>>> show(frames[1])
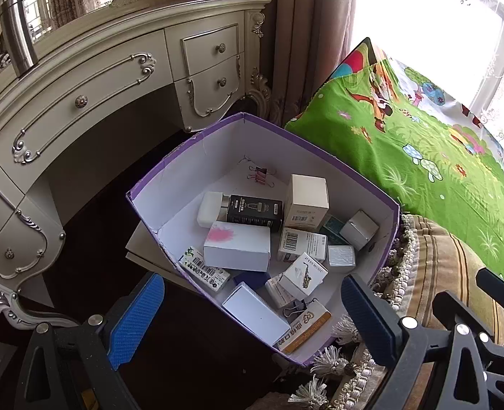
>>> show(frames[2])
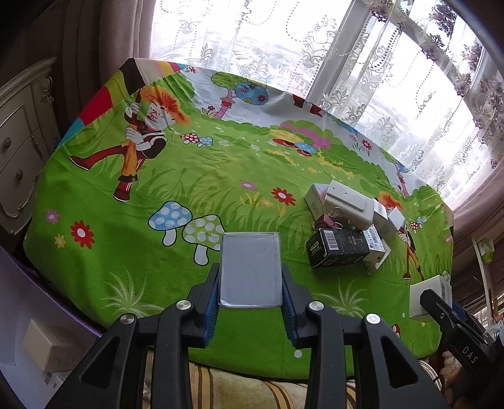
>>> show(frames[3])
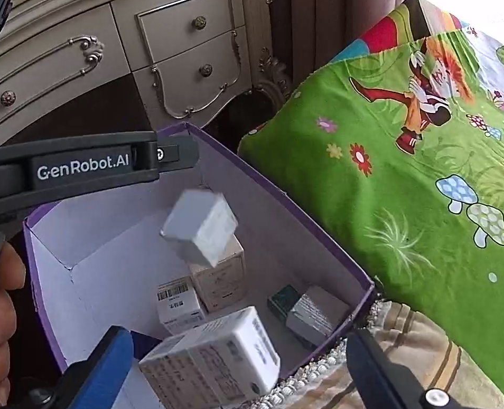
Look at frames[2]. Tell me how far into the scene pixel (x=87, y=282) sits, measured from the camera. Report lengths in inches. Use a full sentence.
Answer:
The distance from the camera to pixel (x=87, y=282) is 5.6 inches.
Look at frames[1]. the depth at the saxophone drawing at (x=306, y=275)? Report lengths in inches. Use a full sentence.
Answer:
Relative to the camera, the saxophone drawing at (x=306, y=275) sits at a depth of 9.5 inches.
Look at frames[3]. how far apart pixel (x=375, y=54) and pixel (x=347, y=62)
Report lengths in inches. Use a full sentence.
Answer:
The vector from pixel (x=375, y=54) to pixel (x=347, y=62) has a length of 1.9 inches.
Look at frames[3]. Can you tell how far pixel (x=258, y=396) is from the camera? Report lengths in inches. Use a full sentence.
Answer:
Along the camera's viewing axis, pixel (x=258, y=396) is 6.1 inches out.
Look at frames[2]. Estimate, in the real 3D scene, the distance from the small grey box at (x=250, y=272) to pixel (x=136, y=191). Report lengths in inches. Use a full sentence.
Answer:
From the small grey box at (x=250, y=272) to pixel (x=136, y=191) it is 8.4 inches.
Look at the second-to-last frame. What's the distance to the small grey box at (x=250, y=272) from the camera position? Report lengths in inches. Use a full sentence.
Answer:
The estimated depth of the small grey box at (x=250, y=272) from the camera is 3.9 inches.
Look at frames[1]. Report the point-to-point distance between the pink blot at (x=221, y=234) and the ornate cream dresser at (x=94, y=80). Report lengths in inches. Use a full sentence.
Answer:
Taking depth into account, the pink blot at (x=221, y=234) and the ornate cream dresser at (x=94, y=80) are 15.9 inches apart.
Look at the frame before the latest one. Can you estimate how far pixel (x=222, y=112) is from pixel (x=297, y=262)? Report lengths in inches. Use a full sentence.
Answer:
The real-world distance between pixel (x=297, y=262) and pixel (x=222, y=112) is approximately 15.0 inches.
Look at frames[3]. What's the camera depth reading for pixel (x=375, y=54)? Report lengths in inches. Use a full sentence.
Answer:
The distance from the camera to pixel (x=375, y=54) is 14.4 inches.
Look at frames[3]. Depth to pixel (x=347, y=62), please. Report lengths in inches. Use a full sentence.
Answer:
From the lens, pixel (x=347, y=62) is about 14.0 inches away.
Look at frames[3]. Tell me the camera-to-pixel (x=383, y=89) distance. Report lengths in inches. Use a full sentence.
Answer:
Pixel (x=383, y=89) lies at roughly 15.0 inches from the camera.
